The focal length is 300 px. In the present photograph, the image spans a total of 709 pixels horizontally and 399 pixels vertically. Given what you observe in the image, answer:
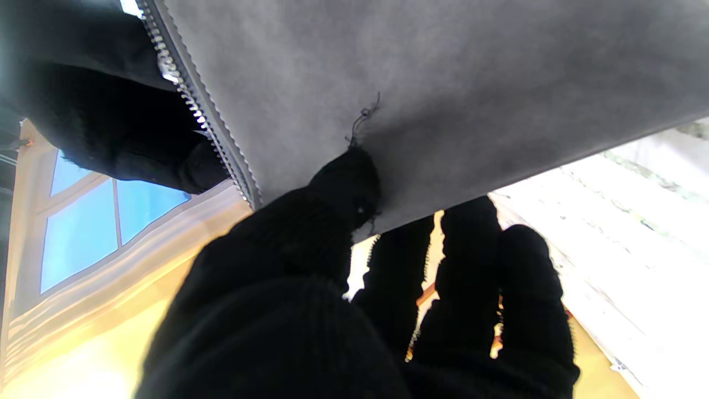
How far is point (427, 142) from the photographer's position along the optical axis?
0.119 metres

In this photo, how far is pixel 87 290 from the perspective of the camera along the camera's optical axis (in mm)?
640

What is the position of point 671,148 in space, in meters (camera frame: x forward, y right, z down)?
(0.162, 0.174, -0.029)

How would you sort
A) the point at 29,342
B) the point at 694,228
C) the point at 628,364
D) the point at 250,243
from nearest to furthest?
1. the point at 250,243
2. the point at 694,228
3. the point at 628,364
4. the point at 29,342

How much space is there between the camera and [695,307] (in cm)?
21.3

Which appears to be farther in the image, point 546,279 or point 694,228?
point 694,228

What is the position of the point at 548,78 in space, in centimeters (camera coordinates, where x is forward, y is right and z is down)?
(10.3, 6.7, -4.3)

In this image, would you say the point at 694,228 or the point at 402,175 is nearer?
the point at 402,175

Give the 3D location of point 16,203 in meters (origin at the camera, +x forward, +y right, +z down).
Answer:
(0.909, -1.033, 0.004)

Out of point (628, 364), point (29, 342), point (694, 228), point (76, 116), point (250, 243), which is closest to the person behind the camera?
point (250, 243)

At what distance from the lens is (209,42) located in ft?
0.394

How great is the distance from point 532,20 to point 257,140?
11.3 cm

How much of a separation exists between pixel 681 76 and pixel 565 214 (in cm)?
25.0

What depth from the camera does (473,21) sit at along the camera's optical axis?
10.6 cm

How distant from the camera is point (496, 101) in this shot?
10.9 cm

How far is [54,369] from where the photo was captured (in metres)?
0.584

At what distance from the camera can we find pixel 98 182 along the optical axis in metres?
0.815

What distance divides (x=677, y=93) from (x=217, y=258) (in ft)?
0.469

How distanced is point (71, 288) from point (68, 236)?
16.1 centimetres

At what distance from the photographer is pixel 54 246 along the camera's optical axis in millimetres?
745

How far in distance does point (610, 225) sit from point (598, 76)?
0.210 m

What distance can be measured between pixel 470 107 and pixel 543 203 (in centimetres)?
28.5

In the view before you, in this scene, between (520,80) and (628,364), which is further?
(628,364)
